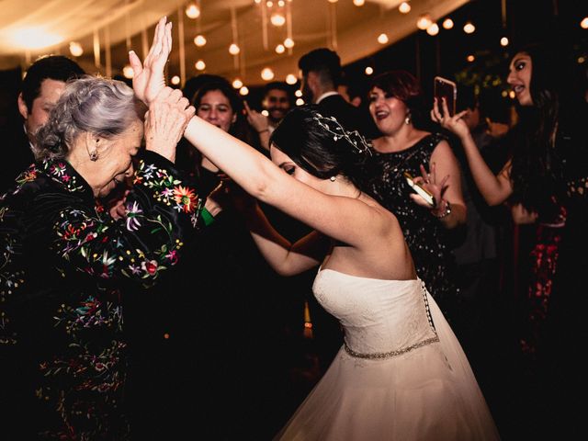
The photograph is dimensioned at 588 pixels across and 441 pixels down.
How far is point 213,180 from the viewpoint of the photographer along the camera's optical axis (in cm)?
258

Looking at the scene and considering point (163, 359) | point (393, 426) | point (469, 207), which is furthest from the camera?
point (469, 207)

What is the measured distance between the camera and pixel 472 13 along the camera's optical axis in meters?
7.20

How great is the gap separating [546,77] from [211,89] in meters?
1.78

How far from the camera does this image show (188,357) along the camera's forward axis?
94.9 inches

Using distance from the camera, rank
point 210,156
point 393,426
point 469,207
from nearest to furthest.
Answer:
point 210,156, point 393,426, point 469,207

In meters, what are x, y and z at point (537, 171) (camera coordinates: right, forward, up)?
(1.29, 2.83, 0.26)

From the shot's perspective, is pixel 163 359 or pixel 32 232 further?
pixel 163 359

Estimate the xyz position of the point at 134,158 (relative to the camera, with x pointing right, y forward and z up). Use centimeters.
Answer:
(-48, 160, 19)

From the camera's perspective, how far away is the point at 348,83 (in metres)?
5.18

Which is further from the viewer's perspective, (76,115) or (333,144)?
(333,144)

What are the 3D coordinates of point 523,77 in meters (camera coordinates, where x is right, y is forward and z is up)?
(1.26, 2.92, 0.78)

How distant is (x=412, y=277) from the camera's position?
1.84 meters

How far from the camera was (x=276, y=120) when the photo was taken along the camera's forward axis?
439cm

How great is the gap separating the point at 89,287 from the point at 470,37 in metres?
7.44

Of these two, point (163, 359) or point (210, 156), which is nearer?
point (210, 156)

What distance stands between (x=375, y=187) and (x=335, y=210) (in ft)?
4.91

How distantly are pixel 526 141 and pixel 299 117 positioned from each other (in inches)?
67.0

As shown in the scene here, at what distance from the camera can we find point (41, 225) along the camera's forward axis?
4.28ft

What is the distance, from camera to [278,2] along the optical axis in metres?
5.97

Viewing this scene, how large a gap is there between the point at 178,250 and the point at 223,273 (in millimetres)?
1179

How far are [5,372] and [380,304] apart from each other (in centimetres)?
110

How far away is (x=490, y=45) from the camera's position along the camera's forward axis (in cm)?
746
